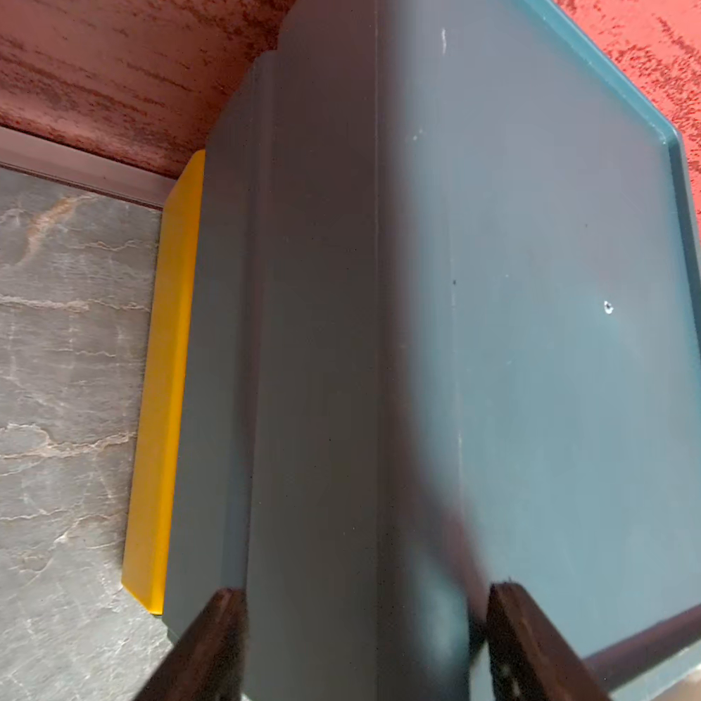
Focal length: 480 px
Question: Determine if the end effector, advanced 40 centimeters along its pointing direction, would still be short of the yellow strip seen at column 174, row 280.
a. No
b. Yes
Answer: a

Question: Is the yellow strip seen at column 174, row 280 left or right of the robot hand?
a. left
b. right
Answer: a

